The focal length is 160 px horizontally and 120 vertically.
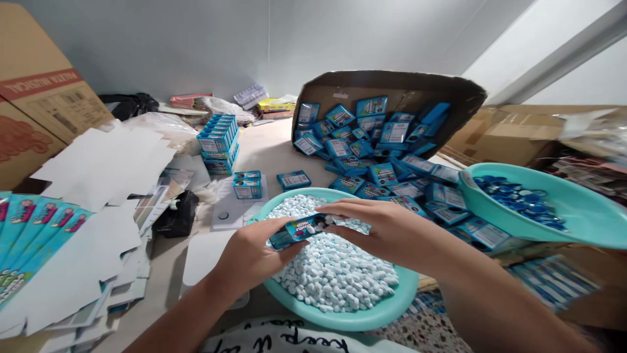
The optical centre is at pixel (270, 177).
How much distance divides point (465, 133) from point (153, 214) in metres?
1.80

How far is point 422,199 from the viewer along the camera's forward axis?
0.49m

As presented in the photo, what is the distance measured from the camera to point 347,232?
19.1 cm

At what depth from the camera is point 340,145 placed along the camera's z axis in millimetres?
592

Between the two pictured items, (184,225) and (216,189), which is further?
(216,189)

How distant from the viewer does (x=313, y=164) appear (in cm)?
63.5

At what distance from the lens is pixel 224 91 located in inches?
50.87

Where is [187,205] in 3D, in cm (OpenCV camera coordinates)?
(-22.7, 10.1, 42.4)

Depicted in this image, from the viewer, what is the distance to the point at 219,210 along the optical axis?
46.5 centimetres

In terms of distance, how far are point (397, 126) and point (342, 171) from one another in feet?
1.00

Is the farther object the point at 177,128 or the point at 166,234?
the point at 177,128

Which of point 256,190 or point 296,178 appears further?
point 296,178

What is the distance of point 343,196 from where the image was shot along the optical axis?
16.54 inches

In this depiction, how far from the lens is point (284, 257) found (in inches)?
8.11

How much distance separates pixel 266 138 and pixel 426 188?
0.73 metres

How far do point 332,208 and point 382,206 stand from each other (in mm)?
50

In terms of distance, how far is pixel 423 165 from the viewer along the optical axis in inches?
21.64

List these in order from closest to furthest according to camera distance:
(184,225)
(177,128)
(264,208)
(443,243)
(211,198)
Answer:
1. (443,243)
2. (264,208)
3. (184,225)
4. (211,198)
5. (177,128)

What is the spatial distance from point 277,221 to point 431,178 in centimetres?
61.7

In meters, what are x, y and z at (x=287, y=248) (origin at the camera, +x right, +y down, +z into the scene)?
(0.023, 0.129, 0.212)

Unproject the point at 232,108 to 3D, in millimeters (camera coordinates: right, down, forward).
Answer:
(-192, -447, 770)

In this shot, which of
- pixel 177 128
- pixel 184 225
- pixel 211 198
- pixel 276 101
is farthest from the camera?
pixel 276 101

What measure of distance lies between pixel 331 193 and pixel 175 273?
44.7 cm
